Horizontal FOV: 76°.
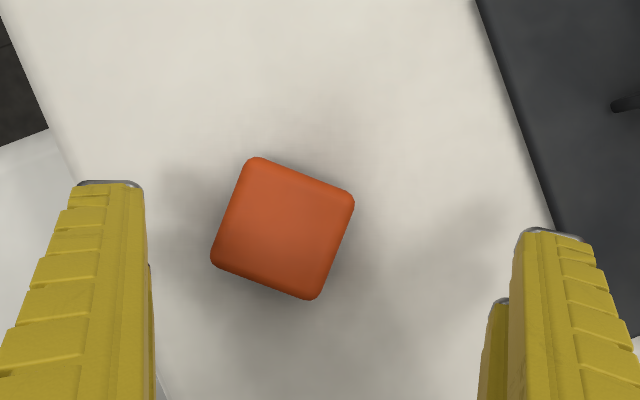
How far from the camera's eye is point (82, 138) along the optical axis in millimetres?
188

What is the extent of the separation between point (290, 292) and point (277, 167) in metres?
0.052

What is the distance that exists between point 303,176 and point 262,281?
0.152 feet

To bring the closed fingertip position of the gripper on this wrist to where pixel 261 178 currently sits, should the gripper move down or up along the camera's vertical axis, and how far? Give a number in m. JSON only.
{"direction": "up", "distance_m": 0.029}

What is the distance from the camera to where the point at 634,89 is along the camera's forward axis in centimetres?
19.2

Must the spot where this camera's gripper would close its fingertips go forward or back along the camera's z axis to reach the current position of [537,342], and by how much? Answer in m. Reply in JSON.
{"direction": "back", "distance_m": 0.058}

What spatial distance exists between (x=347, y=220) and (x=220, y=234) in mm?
52

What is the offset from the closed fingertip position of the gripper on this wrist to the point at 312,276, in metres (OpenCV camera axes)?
(-0.006, 0.011, 0.024)

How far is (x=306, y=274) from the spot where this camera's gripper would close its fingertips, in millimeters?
27

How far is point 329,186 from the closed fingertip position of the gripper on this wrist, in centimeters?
3.6

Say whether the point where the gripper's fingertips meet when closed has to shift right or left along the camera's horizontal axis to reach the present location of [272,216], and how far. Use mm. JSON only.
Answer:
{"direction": "left", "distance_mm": 22}

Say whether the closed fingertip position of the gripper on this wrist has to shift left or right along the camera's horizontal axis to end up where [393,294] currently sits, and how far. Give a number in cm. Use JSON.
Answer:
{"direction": "right", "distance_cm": 3.3}

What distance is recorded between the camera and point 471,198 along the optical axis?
0.199 metres

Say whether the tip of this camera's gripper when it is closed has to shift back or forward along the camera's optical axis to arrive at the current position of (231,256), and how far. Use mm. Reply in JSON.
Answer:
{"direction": "forward", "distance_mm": 21}

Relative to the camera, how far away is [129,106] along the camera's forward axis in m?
0.189

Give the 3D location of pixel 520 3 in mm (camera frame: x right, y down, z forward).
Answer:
(91, -90, 188)

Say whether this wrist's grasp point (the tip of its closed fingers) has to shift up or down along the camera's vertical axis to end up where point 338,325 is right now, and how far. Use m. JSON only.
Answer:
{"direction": "down", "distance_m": 0.041}

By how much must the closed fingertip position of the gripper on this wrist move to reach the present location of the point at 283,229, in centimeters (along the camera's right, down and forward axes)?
(-1.8, -0.8, 2.2)

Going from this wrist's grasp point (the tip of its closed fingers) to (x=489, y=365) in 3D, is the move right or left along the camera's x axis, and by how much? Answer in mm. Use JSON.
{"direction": "right", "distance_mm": 47}

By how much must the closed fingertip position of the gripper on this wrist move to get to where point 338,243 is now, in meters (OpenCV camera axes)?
(0.005, -0.002, 0.026)
